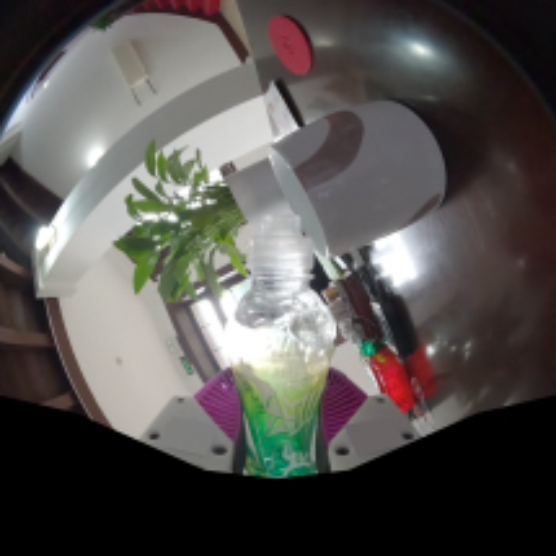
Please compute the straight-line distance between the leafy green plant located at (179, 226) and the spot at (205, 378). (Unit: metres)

3.615 metres

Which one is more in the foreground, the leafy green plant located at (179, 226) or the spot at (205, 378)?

the leafy green plant located at (179, 226)

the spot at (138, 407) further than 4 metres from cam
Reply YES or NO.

NO

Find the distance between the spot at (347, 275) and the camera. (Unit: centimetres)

44.5 centimetres

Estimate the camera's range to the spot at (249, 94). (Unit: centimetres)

86.5 centimetres

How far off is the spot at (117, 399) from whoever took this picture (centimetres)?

198.2 centimetres

